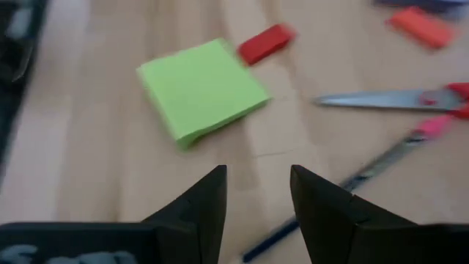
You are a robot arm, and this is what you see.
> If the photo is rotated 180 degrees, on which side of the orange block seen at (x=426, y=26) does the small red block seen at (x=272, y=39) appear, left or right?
right
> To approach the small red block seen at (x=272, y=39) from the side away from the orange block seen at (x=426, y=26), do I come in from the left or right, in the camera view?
left
